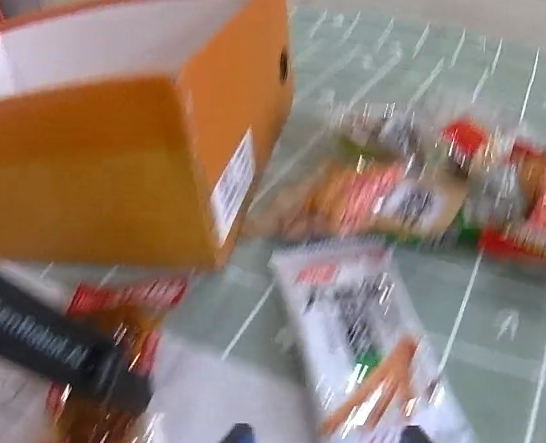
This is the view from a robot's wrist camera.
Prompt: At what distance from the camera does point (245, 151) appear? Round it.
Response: It's 30 centimeters away.

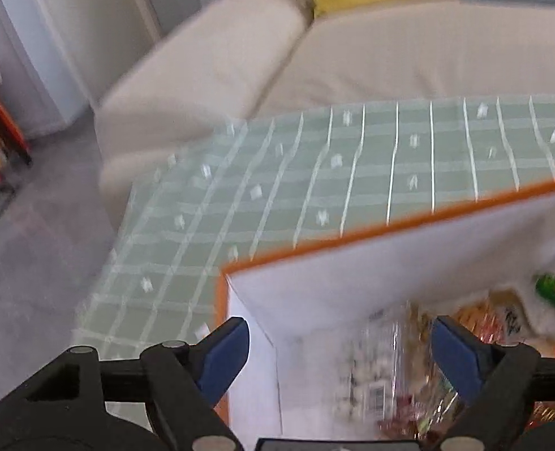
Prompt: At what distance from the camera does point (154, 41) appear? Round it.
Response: It's 260 centimeters away.

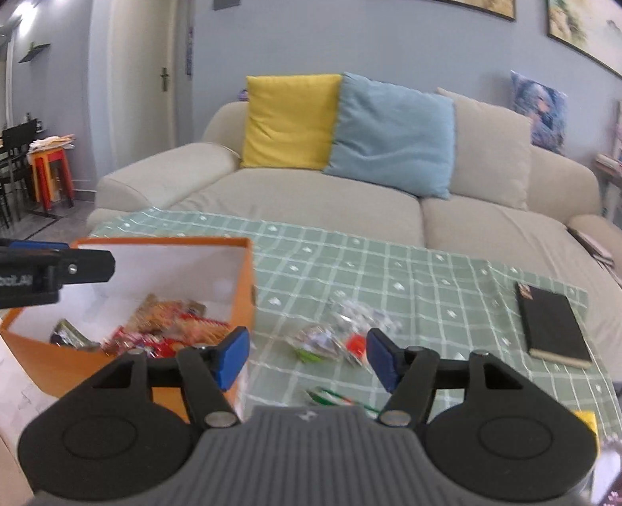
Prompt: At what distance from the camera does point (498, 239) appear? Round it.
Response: It's 68 centimeters away.

